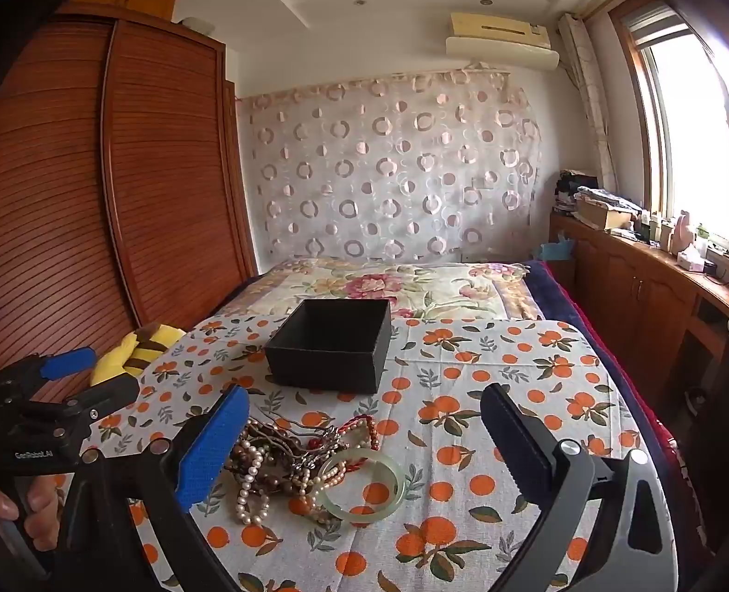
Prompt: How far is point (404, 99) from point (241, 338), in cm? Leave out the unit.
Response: 205.3

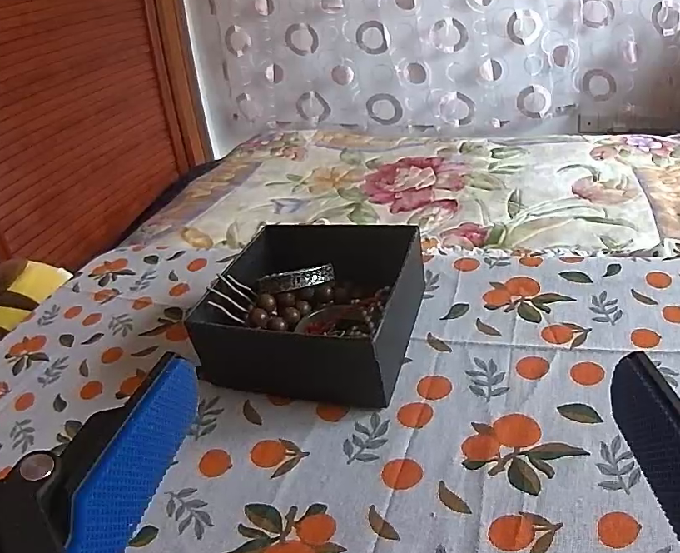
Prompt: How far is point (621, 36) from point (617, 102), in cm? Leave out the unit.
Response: 28.4

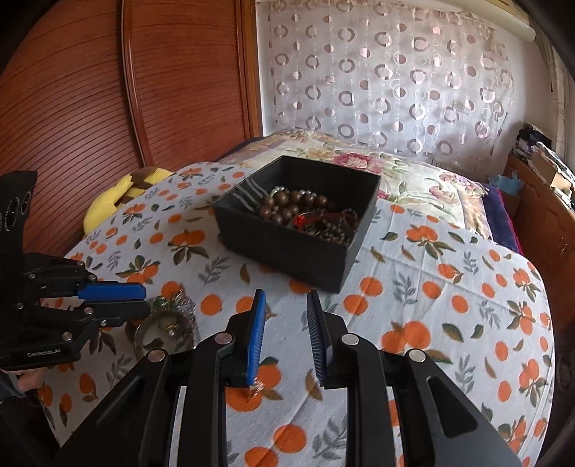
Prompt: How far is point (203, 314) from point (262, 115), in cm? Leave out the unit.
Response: 238.6

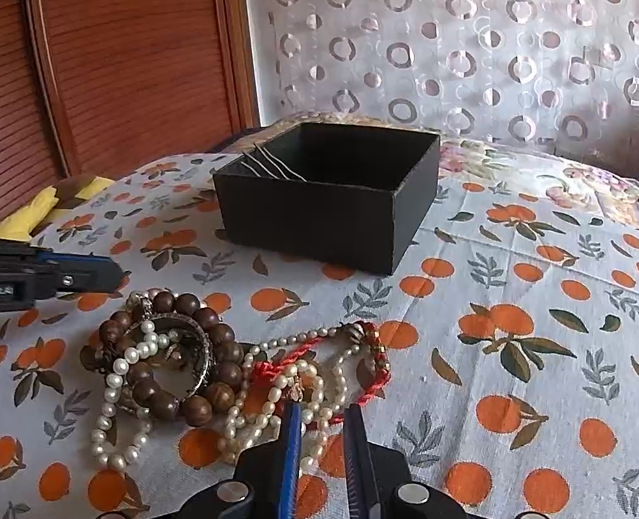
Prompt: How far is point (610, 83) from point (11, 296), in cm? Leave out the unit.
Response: 223.1

